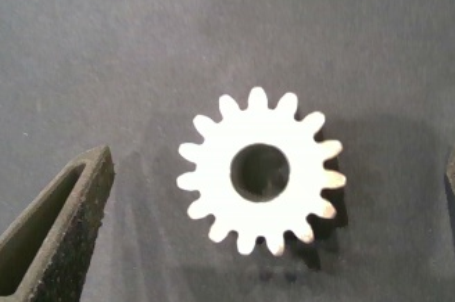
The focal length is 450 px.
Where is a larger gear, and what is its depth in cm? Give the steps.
Pixel: (258, 132)
Edge pixels: (196, 168), (343, 174)
Size in the image = √((343 − 196)² + (174 − 168)²) = 147 px
True size ≈ 3.6 cm
Depth = focal length × true size / size in the image = 450 × 3.6 / 147 = 11.0 cm
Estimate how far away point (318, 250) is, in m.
0.136
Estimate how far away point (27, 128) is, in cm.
14.7
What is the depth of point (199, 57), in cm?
13.9
